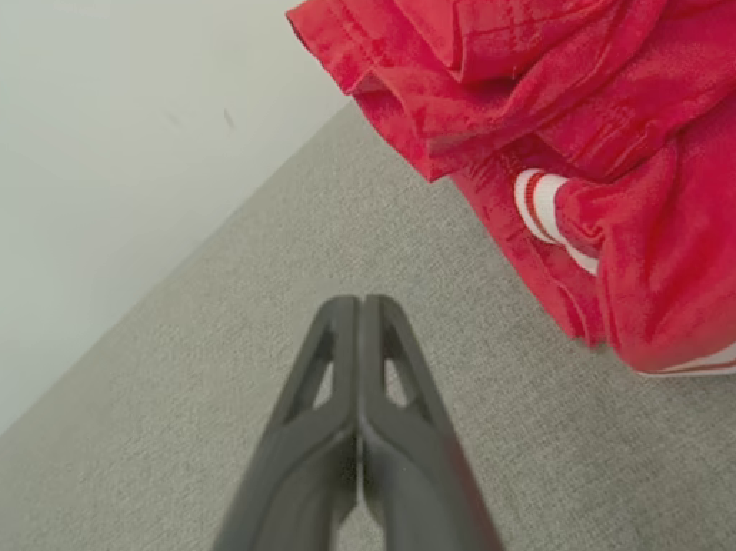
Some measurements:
Is point [588, 260] in excess of 3.5 inches from the lens?
Yes.

Calculate the distance from point [596, 166] to point [615, 220]. Use a full sentence.
The distance of point [596, 166] from point [615, 220] is about 1.2 inches.

Say whether point [596, 166] sits closer to the lens than point [683, 317] does.
No.

Quick sanity check: point [523, 528] more than 10 inches out from the camera?
No.

Depth to point [47, 269], please. Use a full sentence.
Point [47, 269] has a depth from the camera of 25.5 inches.

How far are point [588, 260] and point [82, 152] from each other? Use a full sentence.
The distance of point [588, 260] from point [82, 152] is about 20.0 inches.

Out of point [615, 220] and point [82, 152], which is closer in? Use a full sentence.
Weighing point [615, 220] against point [82, 152] for camera distance, the nearer is point [615, 220].

For the log: distance between point [683, 317] and point [523, 528]? Use a full sentence.
The distance from point [683, 317] to point [523, 528] is 3.0 inches.

